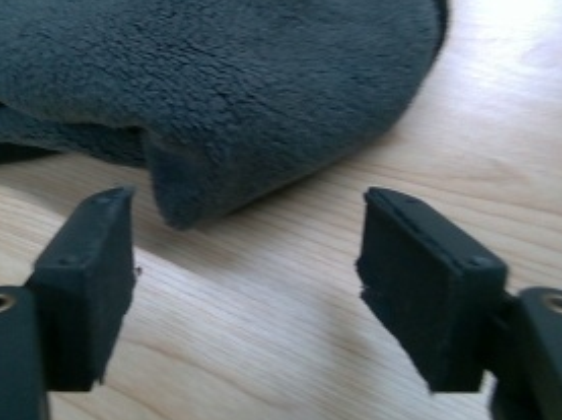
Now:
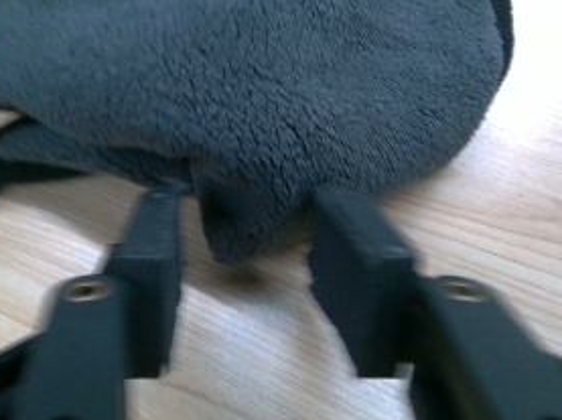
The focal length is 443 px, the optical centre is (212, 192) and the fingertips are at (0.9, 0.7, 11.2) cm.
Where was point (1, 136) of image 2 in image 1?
out of view
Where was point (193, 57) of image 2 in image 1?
[130, 34]
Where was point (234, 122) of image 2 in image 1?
[166, 92]
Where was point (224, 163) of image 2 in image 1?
[159, 129]
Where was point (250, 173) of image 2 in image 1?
[184, 138]
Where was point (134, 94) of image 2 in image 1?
[77, 70]
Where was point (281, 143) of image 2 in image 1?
[211, 109]
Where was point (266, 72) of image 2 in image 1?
[200, 45]
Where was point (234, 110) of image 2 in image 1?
[166, 81]
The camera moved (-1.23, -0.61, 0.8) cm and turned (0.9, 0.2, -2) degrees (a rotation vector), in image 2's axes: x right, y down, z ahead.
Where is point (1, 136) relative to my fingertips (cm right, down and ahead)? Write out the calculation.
Match in image 1: out of view, so can't triangulate
Depth ≈ 14.1 cm
Right of the camera = (x - centre x) * depth / focal length = (1 - 212) * 14.1 / 443 = -6.7 cm
Down from the camera = (y - centre y) * depth / focal length = (136 - 192) * 14.1 / 443 = -1.8 cm
From the fingertips = (right, down, depth) - fingertips = (-6.7, -1.8, 14.1) - (0.9, 0.7, 11.2) = (-7.6, -2.5, 2.9) cm
Would closing now pinch that exact spot? no
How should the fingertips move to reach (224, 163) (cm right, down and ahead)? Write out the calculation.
Match in image 1: (159, 129)
Lens distortion: small
Corrected for the turn = (159, 129) rotated by (-0.9, -0.2, 2) degrees = (160, 134)
Parallax in x = 160 - 224 = -64 px
Pixels from centre = 160 - 212 = -52 px
Depth = (focal length * move right - pixels from centre * move ahead) / parallax = (443 * (-1.23) - (-52) * 0.8) / (-64) = (-544.89 - (-41.6)) / (-64) = -503.29 / (-64) = 7.9 cm
Right of the camera = (x - centre x) * depth / focal length = (224 - 212) * 7.9 / 443 = 0.2 cm
Down from the camera = (y - centre y) * depth / focal length = (163 - 192) * 7.9 / 443 = -0.5 cm
From the fingertips = (right, down, depth) - fingertips = (0.2, -0.5, 7.9) - (0.9, 0.7, 11.2) = (-0.7, -1.2, -3.3) cm
Would closing now pinch that exact spot? no
